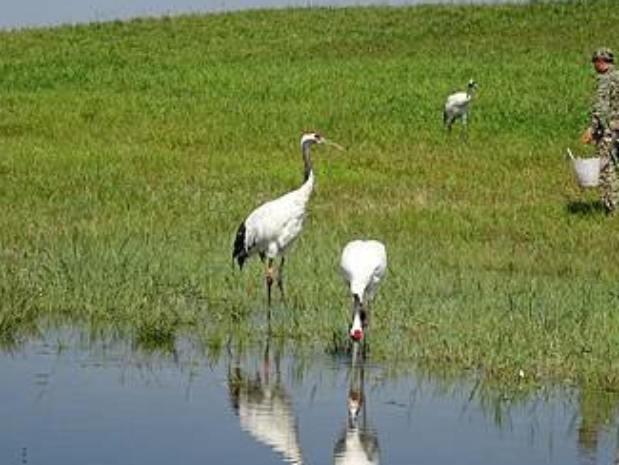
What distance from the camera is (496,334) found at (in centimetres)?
1494

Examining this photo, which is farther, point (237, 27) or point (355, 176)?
point (237, 27)

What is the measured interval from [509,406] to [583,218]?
10761mm

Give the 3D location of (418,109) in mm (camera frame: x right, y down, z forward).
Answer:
(2051, -2321, 36647)

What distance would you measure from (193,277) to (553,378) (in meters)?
5.08

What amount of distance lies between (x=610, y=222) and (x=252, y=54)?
26345 millimetres

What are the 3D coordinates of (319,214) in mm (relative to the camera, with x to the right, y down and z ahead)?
(117, -222, 23813)

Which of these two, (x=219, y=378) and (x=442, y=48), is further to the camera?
(x=442, y=48)

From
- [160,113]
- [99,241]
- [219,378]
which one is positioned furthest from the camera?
[160,113]

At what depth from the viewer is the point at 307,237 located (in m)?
21.4

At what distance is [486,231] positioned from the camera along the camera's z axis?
22220mm

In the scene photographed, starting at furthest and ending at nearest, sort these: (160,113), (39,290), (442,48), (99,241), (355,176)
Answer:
(442,48) → (160,113) → (355,176) → (99,241) → (39,290)

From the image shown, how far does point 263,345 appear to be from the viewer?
50.3 feet

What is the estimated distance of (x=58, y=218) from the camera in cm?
2238

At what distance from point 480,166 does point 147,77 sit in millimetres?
15480

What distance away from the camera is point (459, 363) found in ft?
46.9

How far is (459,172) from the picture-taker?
91.9 feet

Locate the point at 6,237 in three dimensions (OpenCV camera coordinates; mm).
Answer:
(-3200, 50, 20524)

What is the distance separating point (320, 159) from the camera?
29986 millimetres

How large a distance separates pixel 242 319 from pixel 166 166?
39.3ft

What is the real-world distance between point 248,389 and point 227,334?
2.16 m

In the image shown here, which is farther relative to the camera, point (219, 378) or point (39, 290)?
point (39, 290)

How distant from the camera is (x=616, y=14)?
52952mm
